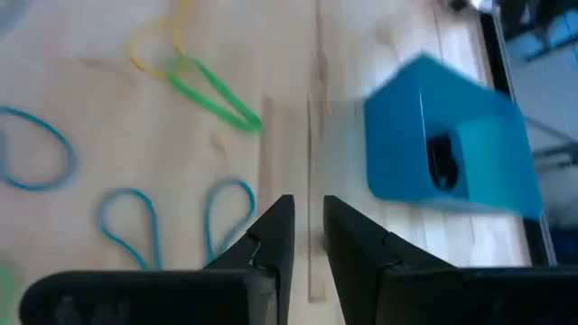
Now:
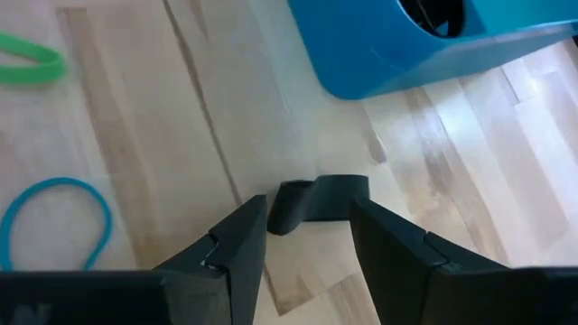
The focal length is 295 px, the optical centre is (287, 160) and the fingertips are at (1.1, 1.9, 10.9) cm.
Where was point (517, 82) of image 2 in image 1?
[478, 231]
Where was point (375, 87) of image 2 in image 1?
[396, 197]
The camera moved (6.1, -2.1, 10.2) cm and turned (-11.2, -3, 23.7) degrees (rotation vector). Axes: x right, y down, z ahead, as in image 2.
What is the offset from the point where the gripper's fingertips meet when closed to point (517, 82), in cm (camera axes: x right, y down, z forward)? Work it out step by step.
Same point in image 1: (478, 231)
Lens distortion: small
With the camera's turn undone = (478, 231) rotated by (11.2, 3, -23.7) degrees = (501, 87)
Disparity in x = 501 − 517 = -16 px
Pixels from centre = 501 − 287 = 214 px
Depth = (focal length × move right − pixels from centre × move ahead) ÷ disparity = (295 × 6.1 − 214 × 10.2) ÷ (-16) = (1799.5 − 2182.8) ÷ (-16) = -383.3 ÷ (-16) = 24.0 cm
Right of the camera ≈ 19.0 cm
Down from the camera ≈ -6.5 cm
From the fingertips = (right, down, depth) − fingertips = (19.0, -6.5, 24.0) − (1.1, 1.9, 10.9) = (17.9, -8.4, 13.1) cm
Would closing now pinch that exact spot? no
